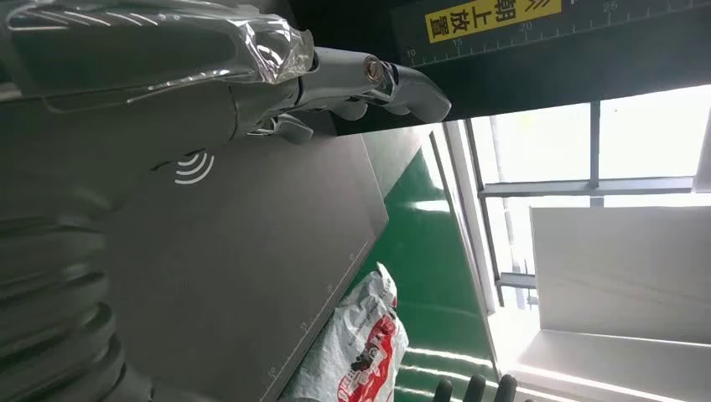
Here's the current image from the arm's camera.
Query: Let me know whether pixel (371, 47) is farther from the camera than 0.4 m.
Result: No.
